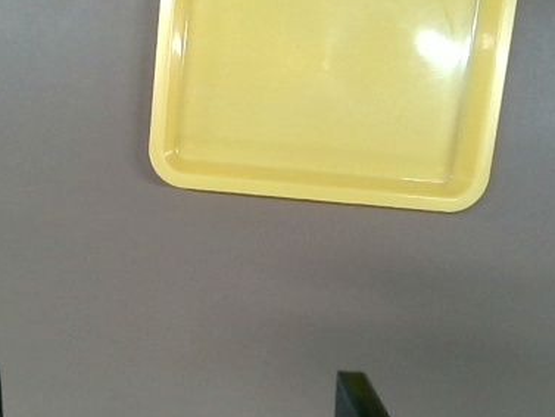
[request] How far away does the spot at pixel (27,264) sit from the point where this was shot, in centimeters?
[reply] 57.5 cm
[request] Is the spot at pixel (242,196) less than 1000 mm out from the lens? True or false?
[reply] true
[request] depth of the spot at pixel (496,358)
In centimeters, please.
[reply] 64.8 cm
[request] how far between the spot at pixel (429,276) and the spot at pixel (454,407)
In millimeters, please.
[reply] 152 mm
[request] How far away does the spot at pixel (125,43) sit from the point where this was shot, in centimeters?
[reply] 54.3 cm
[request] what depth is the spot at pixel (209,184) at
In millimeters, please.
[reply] 553 mm
